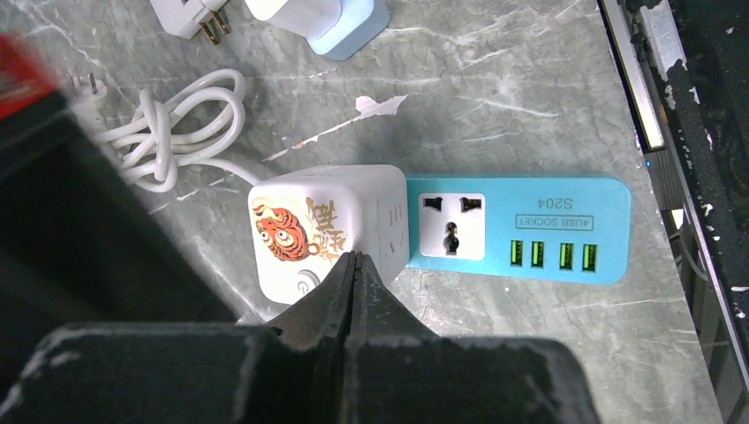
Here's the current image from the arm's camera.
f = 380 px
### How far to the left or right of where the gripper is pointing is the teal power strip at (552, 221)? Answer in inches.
For the teal power strip: 3.5 inches right.

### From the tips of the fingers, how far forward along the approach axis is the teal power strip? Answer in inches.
1.1 inches ahead.

